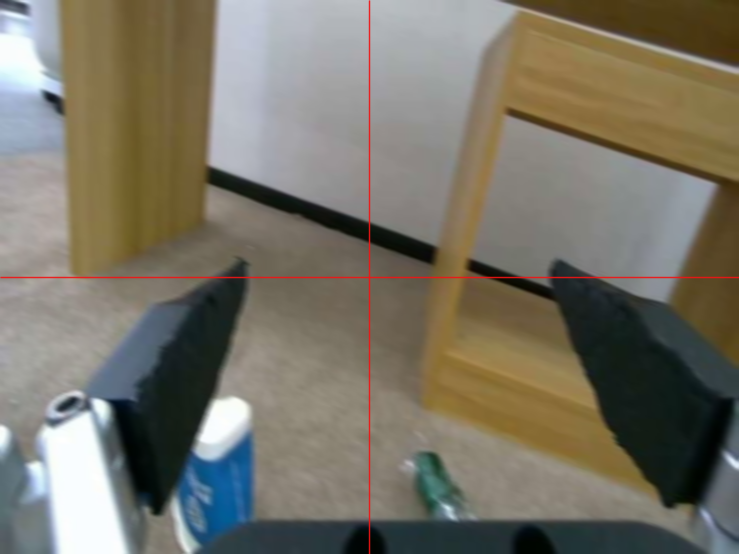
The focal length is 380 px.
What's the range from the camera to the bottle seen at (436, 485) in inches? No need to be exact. 18
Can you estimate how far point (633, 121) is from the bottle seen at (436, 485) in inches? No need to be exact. 18
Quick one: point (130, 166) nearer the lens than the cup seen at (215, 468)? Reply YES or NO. NO
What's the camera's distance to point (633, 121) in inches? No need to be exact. 20
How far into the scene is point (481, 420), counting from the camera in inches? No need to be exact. 26
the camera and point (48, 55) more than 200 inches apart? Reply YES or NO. NO
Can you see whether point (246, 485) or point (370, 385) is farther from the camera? point (370, 385)
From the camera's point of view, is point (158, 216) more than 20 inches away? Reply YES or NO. YES
